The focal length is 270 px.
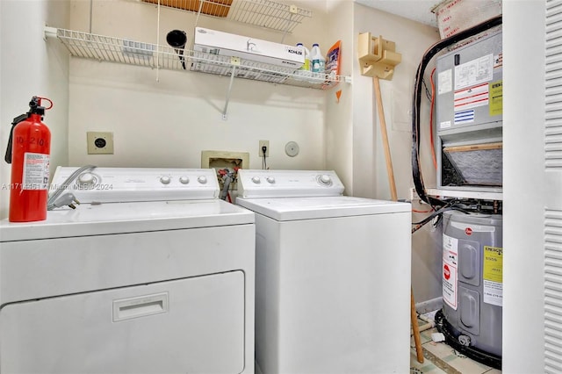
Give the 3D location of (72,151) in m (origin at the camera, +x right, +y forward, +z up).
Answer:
(-1.23, 1.62, 0.21)

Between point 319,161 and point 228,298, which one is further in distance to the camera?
point 319,161

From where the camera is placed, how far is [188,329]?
976mm

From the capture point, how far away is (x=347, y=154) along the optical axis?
2.02 meters

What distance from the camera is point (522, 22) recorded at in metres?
1.21

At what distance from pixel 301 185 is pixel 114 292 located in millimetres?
1233

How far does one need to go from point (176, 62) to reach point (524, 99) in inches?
74.6

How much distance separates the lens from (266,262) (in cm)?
120

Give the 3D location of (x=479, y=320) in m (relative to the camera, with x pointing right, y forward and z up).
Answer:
(1.18, 1.63, -0.80)

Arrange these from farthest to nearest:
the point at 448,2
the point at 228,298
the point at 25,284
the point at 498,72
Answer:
1. the point at 448,2
2. the point at 498,72
3. the point at 228,298
4. the point at 25,284

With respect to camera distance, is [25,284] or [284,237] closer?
[25,284]

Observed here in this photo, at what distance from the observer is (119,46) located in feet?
4.91

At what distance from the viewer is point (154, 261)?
3.03ft

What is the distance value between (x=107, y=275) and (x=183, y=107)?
1.29 m

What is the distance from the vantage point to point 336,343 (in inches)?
48.1

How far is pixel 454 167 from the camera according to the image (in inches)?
76.6

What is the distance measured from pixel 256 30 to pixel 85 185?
1557mm

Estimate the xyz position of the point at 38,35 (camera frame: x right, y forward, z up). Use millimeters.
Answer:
(-1095, 1237, 683)

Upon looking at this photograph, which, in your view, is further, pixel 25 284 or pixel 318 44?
pixel 318 44

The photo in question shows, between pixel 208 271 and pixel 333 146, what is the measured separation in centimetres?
151

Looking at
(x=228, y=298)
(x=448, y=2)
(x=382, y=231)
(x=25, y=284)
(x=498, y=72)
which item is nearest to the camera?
(x=25, y=284)

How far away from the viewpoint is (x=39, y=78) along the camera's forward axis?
1.23 metres

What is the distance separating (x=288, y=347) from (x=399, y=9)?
2353 mm
